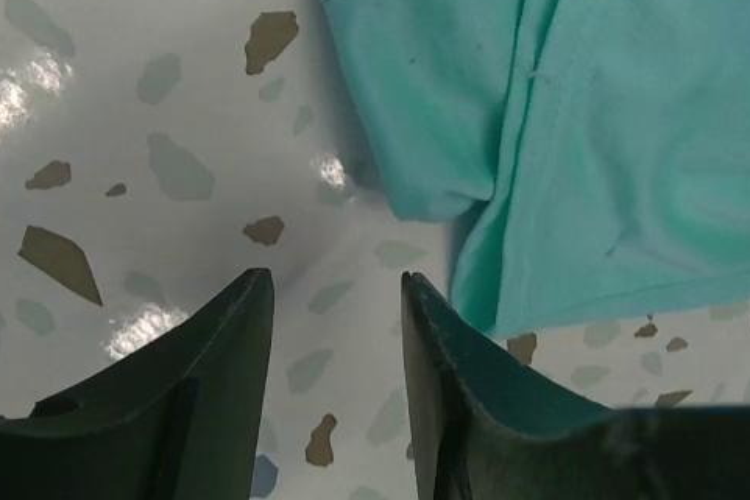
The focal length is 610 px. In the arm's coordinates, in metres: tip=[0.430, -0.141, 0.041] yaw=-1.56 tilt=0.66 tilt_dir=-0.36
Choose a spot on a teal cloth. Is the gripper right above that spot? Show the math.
Teal cloth: pixel (599, 52)
Where the gripper would land: (311, 244)
Error right in the image ≈ 0.072 m
Error up in the image ≈ 0.055 m
Image right, in the arm's axes = (cos(yaw), sin(yaw)) = (cos(-1.56), sin(-1.56)) = (0.011, -1.000)
Image up, in the arm's axes = (-sin(yaw), cos(yaw)) = (1.000, 0.011)
Move = error right * image right + error up * image up = 0.072 * (0.011, -1.000) + 0.055 * (1.000, 0.011) = (0.056, -0.071) m
Goal = tip + move = (0.430, -0.141) + (0.056, -0.071) = (0.486, -0.212) m
Length of the move = sqrt(0.056^2 + (-0.071)^2) = 0.090 m
Lined up (within 0.02 m)? 0.090 >= 0.02, so no
